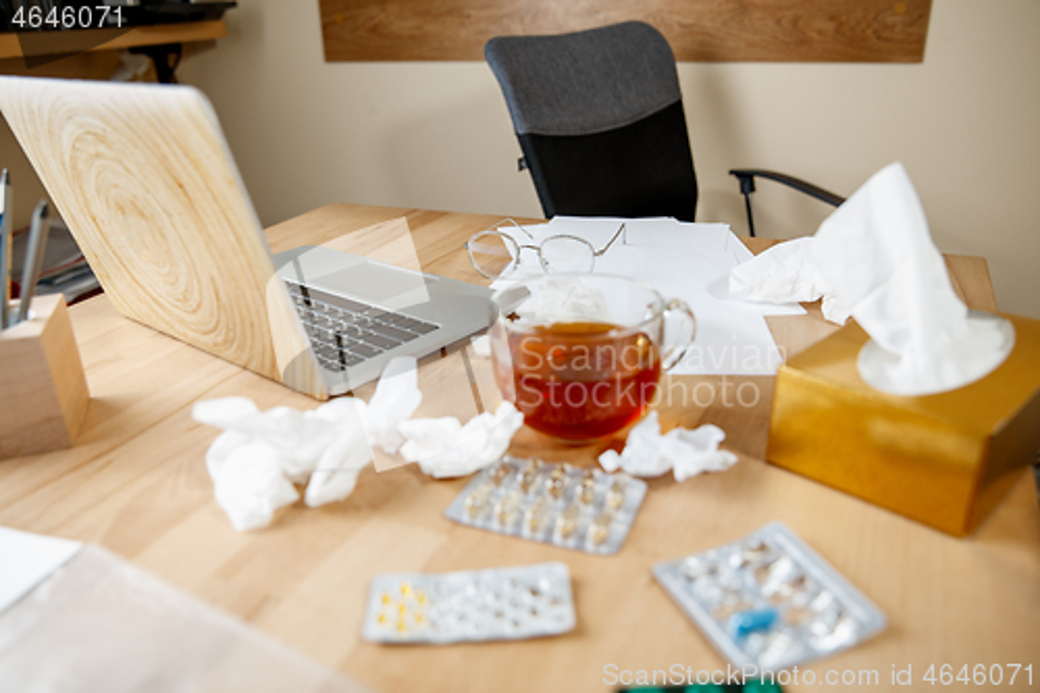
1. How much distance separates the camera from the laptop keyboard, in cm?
Somewhere near 77.9 centimetres.
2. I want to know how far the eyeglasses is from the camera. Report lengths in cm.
It's 97.6 centimetres away.
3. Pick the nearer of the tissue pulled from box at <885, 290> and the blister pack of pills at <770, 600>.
The blister pack of pills sits closer.
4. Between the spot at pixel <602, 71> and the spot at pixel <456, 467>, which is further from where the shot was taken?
Probably the spot at pixel <602, 71>.
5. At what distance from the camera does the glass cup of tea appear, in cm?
I'd say 60.3 centimetres.
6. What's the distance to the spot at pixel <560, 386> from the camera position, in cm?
About 61.0 centimetres from the camera.
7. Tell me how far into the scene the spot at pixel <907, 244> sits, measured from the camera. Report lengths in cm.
Roughly 55.8 centimetres.
